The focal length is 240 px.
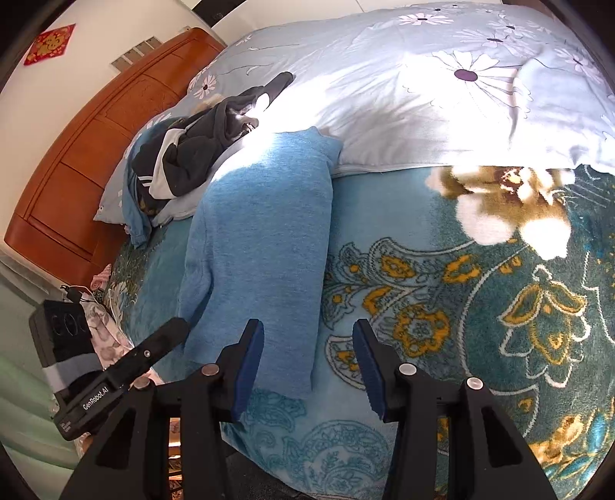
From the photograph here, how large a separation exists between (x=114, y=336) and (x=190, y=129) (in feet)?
1.959

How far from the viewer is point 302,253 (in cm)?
18.0

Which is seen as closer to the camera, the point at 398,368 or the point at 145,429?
the point at 145,429

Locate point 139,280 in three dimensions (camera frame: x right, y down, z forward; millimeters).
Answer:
(-410, 38, 473)

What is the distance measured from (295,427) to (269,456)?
0.138 feet

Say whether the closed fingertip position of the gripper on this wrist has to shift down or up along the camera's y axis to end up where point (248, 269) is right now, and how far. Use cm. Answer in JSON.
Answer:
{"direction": "up", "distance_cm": 3.3}

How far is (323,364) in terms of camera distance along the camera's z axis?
167mm

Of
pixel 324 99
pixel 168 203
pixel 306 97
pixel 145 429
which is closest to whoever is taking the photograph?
pixel 145 429

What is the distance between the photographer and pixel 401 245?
6.73 inches

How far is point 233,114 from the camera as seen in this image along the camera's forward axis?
1.444 ft

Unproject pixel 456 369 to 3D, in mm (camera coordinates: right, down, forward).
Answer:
(94, 66, 116)

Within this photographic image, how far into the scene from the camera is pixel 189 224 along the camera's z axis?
0.418 metres

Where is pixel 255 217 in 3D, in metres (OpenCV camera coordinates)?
(-0.042, -0.038, 0.188)

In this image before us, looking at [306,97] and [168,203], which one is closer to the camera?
[306,97]

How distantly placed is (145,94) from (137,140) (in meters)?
0.643

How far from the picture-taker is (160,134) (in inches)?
18.37

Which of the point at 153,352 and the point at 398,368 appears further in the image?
the point at 153,352

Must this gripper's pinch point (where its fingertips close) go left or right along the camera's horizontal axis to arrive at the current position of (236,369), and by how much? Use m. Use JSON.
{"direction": "left", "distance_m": 0.027}

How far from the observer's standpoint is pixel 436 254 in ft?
0.500

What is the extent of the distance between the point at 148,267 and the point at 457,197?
0.588 m

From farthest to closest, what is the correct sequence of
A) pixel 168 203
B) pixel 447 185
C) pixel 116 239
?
1. pixel 116 239
2. pixel 168 203
3. pixel 447 185

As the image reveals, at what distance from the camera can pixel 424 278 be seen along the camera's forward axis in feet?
0.496

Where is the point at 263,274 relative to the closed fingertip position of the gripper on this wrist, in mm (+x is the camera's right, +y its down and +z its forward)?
(-34, -29, 51)

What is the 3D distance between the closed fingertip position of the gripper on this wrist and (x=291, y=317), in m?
0.044

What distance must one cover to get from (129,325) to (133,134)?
909mm

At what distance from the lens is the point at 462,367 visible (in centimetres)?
11.4

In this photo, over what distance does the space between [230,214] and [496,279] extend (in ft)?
0.695
